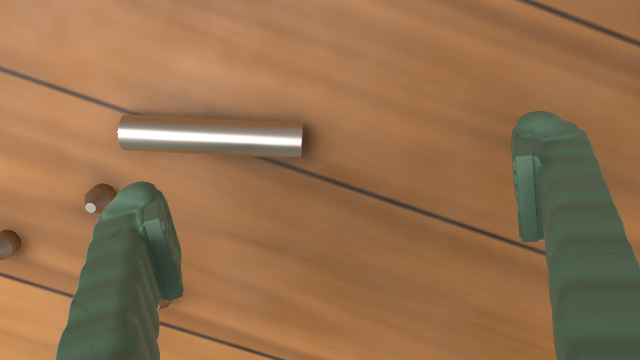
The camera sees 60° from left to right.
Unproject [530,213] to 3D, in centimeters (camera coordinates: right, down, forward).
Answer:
(7.3, 1.2, 19.1)

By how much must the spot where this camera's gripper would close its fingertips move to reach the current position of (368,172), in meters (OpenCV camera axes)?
(0.020, -0.010, 0.092)

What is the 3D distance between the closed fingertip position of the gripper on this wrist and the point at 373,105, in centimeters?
9.5

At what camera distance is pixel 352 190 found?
329 millimetres

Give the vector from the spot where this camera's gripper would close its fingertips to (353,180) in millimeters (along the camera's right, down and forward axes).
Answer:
(12, -5, 94)

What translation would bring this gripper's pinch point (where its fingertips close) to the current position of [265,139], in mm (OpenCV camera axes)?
(-38, -27, 67)

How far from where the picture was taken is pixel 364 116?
315mm

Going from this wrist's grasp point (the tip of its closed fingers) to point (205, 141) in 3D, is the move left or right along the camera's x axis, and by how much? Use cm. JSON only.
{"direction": "left", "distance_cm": 7.1}

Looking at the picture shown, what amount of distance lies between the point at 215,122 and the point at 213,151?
0.016 metres

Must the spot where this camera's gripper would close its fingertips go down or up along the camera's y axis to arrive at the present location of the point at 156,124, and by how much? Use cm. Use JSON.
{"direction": "up", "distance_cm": 3.6}

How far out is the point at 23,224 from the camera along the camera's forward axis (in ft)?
1.117

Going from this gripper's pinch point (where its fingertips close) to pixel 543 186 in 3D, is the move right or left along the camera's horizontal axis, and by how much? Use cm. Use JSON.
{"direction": "right", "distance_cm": 6.2}

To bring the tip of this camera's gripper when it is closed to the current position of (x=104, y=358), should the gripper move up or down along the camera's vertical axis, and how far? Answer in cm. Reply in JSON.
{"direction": "down", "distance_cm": 3.4}

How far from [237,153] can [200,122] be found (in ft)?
0.086

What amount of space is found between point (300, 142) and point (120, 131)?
0.322 ft

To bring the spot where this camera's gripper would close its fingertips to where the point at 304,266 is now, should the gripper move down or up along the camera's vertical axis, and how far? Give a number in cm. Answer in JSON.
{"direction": "down", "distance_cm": 4.9}

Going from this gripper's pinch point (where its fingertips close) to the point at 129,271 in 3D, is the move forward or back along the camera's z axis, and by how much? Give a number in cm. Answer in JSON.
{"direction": "back", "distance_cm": 7.0}

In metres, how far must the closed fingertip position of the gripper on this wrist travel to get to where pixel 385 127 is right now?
0.095

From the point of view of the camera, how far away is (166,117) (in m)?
0.308

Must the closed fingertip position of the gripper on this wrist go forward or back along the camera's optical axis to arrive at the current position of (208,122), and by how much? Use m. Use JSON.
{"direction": "forward", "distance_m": 0.070}
